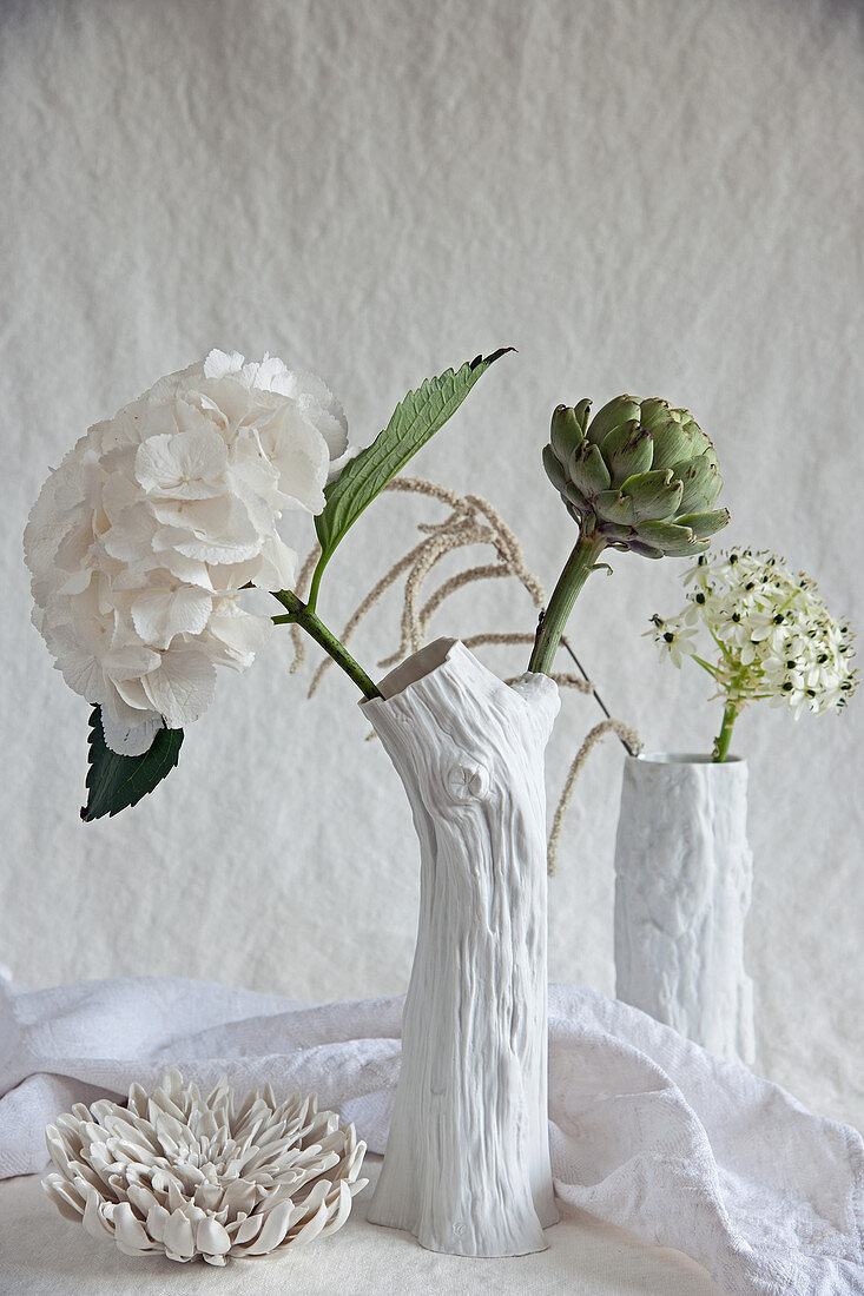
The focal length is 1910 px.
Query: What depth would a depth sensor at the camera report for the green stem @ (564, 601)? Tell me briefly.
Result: That's 97 cm.
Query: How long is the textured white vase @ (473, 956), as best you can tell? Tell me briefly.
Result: 30 cm end to end.
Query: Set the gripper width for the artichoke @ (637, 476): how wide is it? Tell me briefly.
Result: 10 cm wide.
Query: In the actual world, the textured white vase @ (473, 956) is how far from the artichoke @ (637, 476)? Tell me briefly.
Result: Somewhere around 25 cm.
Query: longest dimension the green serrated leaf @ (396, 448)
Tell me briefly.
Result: Looks like 14 cm.
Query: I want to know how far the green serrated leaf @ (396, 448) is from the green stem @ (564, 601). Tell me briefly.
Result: Around 12 cm, point to point.
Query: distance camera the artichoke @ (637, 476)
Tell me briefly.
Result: Estimated at 91 cm.
